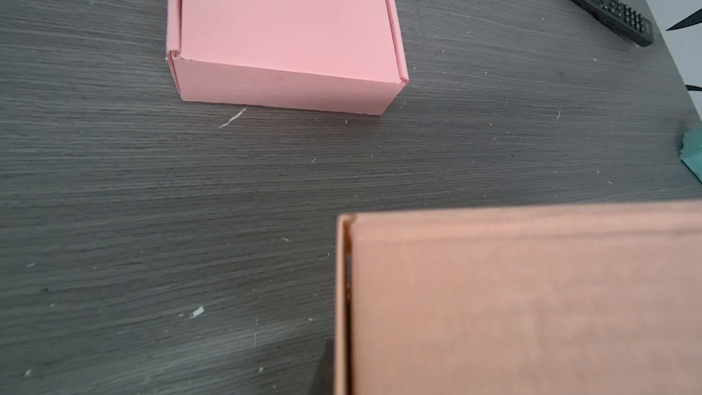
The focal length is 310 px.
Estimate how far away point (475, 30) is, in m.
0.333
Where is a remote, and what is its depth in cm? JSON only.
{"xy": [610, 12], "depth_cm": 42.3}
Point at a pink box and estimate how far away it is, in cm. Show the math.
Position in the image: (282, 33)
Edges: (168, 9), (399, 26)
Apparent size = sqrt((399 - 168)**2 + (26 - 9)**2) = 232 px
Real size ~ 15.3 cm
Depth = focal length * real size / apparent size = 310 * 15.3 / 232 = 20.4 cm
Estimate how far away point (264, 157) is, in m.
0.211
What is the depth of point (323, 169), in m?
0.225
